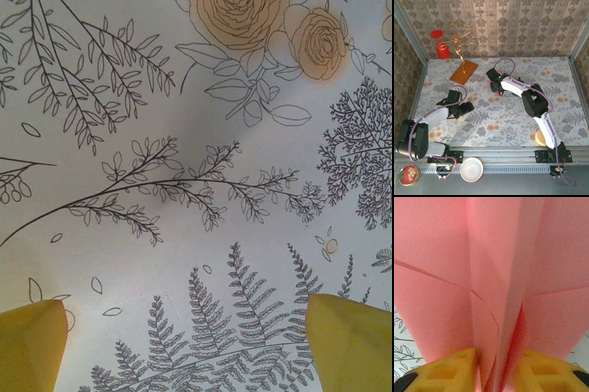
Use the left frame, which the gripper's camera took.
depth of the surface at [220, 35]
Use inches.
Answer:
4.3 inches
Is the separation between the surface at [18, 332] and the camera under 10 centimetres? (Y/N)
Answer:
Y
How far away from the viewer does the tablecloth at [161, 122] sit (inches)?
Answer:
4.2 inches
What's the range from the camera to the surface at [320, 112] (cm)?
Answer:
13.7 centimetres
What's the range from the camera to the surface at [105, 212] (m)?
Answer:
0.104 metres
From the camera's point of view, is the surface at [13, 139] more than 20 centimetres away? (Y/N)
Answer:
N
